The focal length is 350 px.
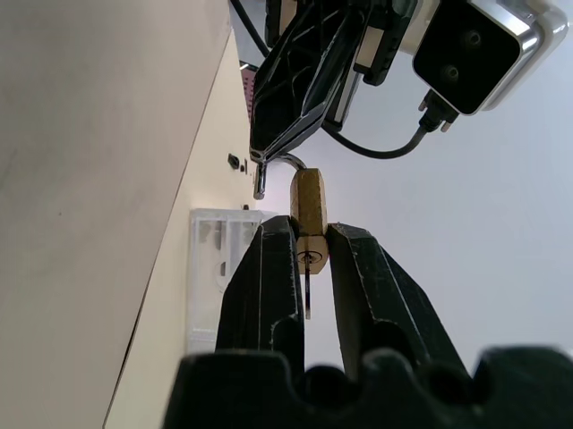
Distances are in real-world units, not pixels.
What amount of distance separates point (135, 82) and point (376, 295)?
27.1 centimetres

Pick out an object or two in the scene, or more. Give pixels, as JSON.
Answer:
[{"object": "key", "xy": [307, 290]}]

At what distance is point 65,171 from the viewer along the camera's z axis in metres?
0.20

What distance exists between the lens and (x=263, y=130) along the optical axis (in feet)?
0.37

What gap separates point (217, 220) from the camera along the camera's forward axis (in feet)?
1.40

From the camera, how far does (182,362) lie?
0.183ft

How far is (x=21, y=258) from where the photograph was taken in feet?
0.55

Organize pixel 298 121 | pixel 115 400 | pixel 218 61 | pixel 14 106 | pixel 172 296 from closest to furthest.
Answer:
pixel 298 121 → pixel 14 106 → pixel 115 400 → pixel 172 296 → pixel 218 61

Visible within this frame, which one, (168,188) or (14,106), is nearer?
(14,106)

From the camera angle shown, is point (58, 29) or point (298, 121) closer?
point (298, 121)

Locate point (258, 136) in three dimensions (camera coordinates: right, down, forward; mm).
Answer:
(-7, -25, 113)

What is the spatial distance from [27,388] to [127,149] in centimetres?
16.4

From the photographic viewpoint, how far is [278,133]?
112 mm

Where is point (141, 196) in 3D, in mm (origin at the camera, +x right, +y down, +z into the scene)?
(-115, -14, 291)

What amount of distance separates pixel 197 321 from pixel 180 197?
0.488 ft

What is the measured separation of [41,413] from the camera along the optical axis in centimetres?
18.7

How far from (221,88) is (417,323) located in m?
0.53

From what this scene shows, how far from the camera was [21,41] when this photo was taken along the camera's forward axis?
0.16m
